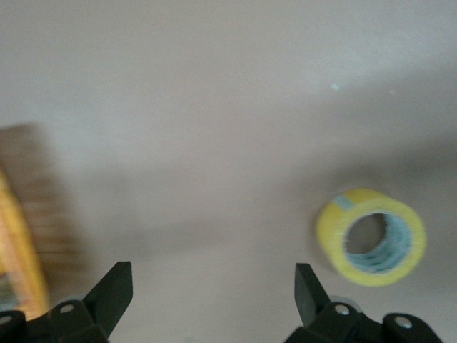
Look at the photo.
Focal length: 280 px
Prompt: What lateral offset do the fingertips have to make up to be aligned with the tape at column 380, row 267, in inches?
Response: 7.4 inches right

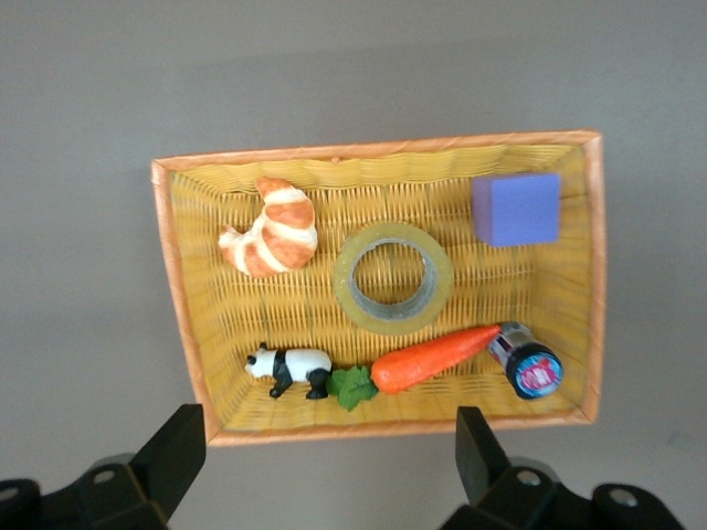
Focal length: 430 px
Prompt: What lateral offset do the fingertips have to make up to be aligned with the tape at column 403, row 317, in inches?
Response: 2.2 inches right

